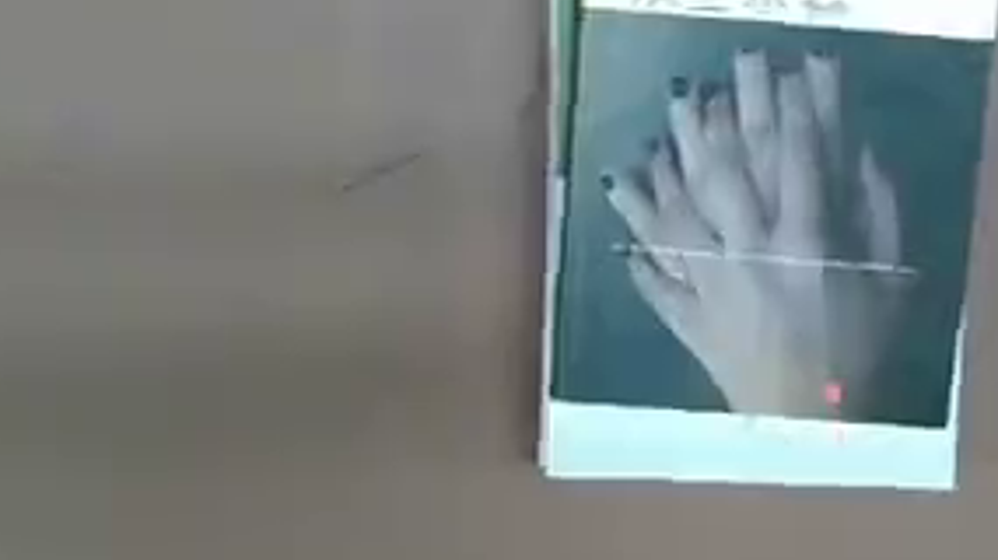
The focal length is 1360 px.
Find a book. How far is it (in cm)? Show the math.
Location: (768, 57)
Opposite edges: (550, 178), (973, 192)
Size in pixels = sqrt((973 - 550)^2 + (192 - 178)^2) = 423 px
Actual size: about 17.1 cm
Depth = focal length * actual size / size in pixels = 1360 * 17.1 / 423 = 55.0 cm
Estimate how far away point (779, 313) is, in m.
0.557
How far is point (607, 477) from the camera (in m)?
0.570
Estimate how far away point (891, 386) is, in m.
0.558
